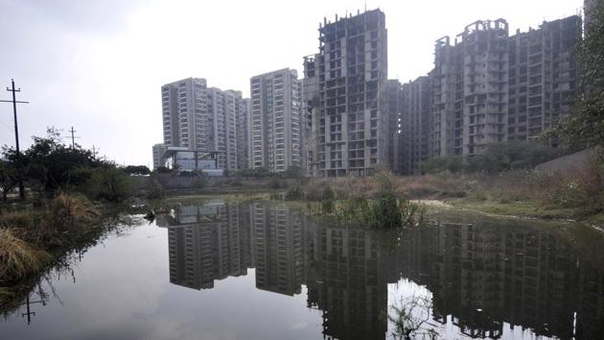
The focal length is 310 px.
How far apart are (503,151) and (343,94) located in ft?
99.4

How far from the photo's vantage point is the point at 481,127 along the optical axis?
5475cm

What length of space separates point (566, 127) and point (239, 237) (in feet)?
37.6

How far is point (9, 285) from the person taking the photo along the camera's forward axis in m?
6.58

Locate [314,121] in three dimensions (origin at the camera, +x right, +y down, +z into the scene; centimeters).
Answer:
(270, -1009, 6531)

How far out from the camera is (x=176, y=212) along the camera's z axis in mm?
20719

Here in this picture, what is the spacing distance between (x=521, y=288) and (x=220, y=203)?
2448 centimetres

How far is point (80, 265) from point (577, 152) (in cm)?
3425

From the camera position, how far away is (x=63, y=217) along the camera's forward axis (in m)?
13.5

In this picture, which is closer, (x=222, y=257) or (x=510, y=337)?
(x=510, y=337)

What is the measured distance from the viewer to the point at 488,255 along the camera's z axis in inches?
318

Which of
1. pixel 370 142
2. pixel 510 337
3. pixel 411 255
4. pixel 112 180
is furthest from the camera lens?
pixel 370 142

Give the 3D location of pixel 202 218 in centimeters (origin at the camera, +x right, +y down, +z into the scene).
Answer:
(-550, 268, 1736)

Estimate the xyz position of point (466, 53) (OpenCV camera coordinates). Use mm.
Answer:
(29891, -21176, 56969)

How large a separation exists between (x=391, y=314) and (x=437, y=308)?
2.69ft

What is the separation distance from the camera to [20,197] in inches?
839

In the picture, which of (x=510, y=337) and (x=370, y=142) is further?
(x=370, y=142)

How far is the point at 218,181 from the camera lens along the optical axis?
52.0 meters

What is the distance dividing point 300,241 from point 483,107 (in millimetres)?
56128

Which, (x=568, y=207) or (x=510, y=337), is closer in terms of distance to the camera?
(x=510, y=337)

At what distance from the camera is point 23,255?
7.33 m

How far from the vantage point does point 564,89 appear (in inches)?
2087

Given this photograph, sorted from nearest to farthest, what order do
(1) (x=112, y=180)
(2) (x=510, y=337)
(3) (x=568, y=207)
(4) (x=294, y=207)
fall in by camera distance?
(2) (x=510, y=337) < (3) (x=568, y=207) < (4) (x=294, y=207) < (1) (x=112, y=180)
